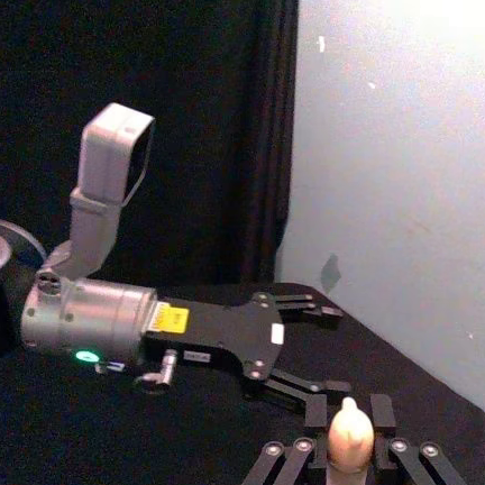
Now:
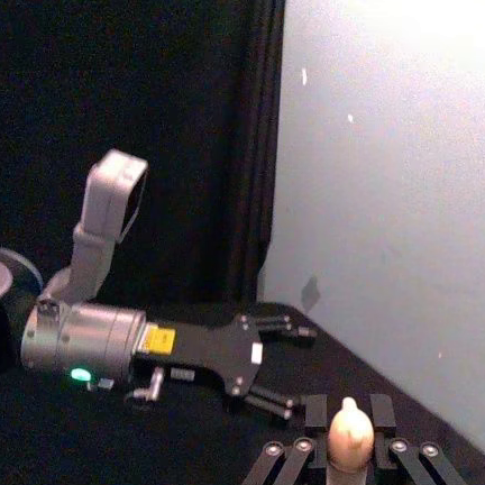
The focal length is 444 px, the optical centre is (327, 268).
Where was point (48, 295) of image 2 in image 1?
[49, 270]
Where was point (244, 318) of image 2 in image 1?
[263, 296]
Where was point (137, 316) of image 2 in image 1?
[146, 293]
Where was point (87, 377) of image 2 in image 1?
[94, 359]
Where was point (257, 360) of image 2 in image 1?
[278, 342]
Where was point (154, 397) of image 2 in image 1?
[166, 381]
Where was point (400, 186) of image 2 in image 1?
[426, 157]
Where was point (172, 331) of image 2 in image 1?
[185, 311]
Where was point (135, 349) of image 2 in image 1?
[145, 329]
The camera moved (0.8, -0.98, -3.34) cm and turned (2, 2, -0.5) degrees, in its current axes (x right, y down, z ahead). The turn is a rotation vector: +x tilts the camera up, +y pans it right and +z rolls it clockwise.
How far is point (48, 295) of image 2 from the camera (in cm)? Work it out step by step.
Same point in image 1: (49, 270)
Lens distortion: small
With the camera's turn undone = (49, 270) rotated by (-2, -2, 0.5) degrees = (27, 283)
Parallax in x = 27 - 48 = -21 px
Pixels from centre = 27 - 327 = -300 px
Depth = (focal length * move right - pixels from centre * move ahead) / parallax = (444 * 0.8 - (-300) * (-3.34)) / (-21) = (355.2 - 1002) / (-21) = -646.8 / (-21) = 30.8 cm
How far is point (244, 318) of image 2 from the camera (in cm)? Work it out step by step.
Same point in image 1: (263, 296)
Lens distortion: small
With the camera's turn undone = (263, 296) rotated by (-2, -2, 0.5) degrees = (247, 311)
Parallax in y = 311 - 318 = -7 px, too small to triangulate
Depth ≈ 39.3 cm
